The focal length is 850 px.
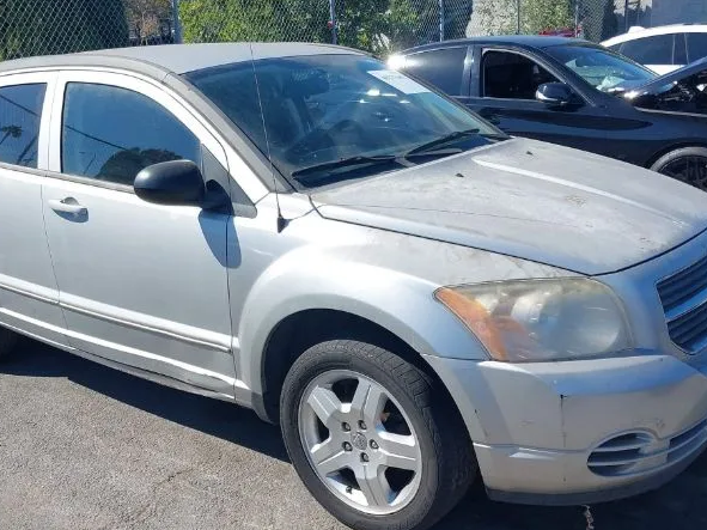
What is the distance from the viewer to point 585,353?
2698mm

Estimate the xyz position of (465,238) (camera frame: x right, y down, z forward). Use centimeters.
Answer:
(38, -9, 290)

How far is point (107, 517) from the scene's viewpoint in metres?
3.40

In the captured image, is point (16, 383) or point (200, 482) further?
point (16, 383)

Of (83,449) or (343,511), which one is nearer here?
(343,511)

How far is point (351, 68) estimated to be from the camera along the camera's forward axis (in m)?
4.30

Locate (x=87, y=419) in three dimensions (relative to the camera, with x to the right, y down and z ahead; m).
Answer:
(-1.37, 0.80, 4.30)

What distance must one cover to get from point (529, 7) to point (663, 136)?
1249cm

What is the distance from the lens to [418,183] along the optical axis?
11.1ft

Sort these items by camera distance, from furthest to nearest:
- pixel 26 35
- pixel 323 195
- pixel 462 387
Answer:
pixel 26 35 → pixel 323 195 → pixel 462 387

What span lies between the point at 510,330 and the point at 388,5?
1191cm

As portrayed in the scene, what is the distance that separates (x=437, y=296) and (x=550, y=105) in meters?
4.69

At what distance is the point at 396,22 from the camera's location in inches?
543

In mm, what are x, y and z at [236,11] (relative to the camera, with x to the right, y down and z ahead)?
(-1575, -3398, 11342)

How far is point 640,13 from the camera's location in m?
25.4

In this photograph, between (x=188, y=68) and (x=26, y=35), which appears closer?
(x=188, y=68)

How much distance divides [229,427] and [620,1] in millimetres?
28424

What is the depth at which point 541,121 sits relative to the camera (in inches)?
283

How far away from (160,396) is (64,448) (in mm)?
651

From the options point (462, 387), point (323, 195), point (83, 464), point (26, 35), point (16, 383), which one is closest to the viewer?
point (462, 387)

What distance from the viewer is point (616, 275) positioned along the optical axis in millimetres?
2755

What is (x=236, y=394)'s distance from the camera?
3480 mm

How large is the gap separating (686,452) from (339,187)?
1.57 metres
